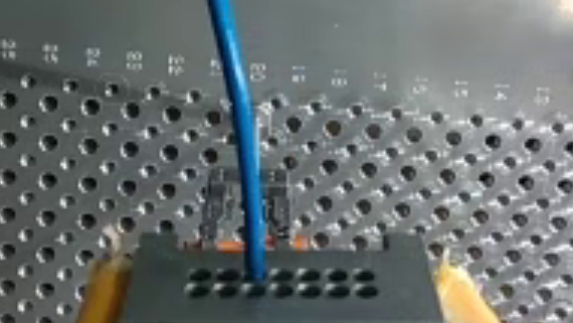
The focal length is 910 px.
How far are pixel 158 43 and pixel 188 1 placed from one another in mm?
25

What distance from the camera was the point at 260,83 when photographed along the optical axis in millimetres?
441

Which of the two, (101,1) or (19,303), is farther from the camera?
(19,303)

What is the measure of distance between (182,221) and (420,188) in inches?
4.81

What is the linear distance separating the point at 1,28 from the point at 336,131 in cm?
16.9

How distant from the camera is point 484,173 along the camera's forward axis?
46.4cm

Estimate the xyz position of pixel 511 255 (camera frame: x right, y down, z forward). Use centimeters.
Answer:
(11.7, 4.9, 47.6)

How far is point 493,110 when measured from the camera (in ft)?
1.472

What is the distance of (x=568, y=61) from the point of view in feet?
1.452

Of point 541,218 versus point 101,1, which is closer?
point 101,1

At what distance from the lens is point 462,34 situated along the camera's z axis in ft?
1.434

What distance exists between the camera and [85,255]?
46.5cm

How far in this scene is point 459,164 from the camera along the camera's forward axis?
45.7cm

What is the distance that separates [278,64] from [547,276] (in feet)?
0.589

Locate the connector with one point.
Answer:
(281,306)

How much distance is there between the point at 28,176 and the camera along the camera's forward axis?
45.1 cm

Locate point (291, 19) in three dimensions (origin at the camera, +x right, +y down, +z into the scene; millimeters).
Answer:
(2, -68, 432)
